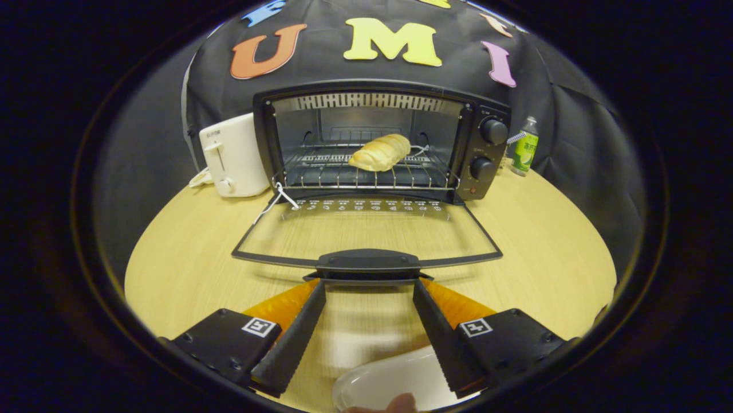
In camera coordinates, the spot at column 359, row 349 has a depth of 4.3 in.
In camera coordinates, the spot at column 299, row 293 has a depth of 4.5 in.
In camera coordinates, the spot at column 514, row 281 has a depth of 5.8 in.
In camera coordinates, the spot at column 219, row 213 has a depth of 9.6 in.
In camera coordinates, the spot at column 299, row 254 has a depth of 7.5 in.
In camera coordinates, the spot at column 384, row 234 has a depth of 8.5 in.
